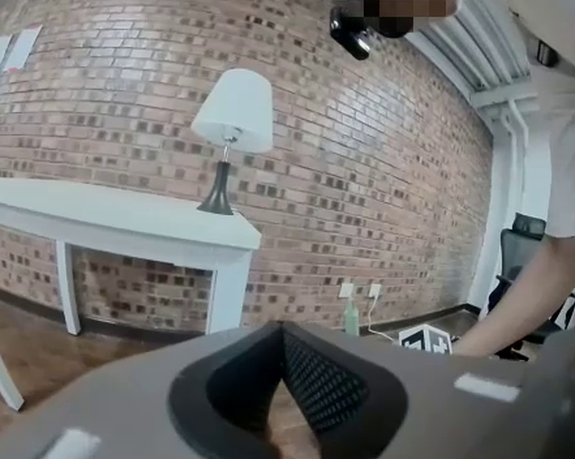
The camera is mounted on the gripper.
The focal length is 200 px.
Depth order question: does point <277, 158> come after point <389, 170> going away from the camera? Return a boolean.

false

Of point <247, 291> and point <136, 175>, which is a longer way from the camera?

point <247, 291>

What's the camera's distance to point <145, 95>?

63.7 cm

